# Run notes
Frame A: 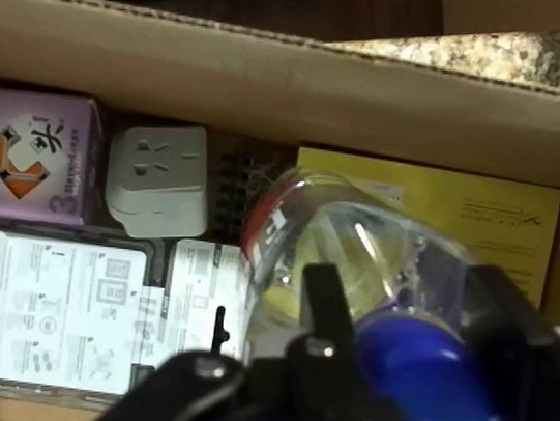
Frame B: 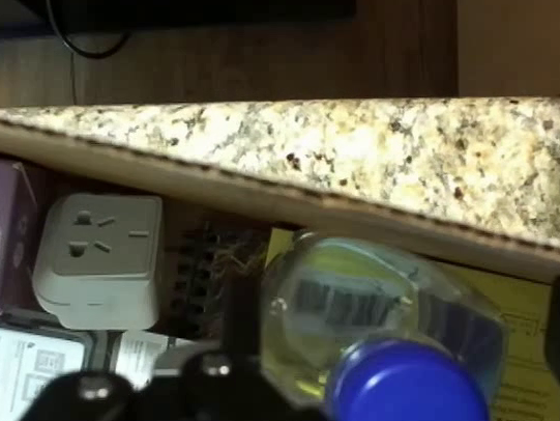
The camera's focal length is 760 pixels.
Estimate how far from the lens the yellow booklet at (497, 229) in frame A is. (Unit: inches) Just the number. 15.5
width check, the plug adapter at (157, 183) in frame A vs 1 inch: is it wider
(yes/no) Yes.
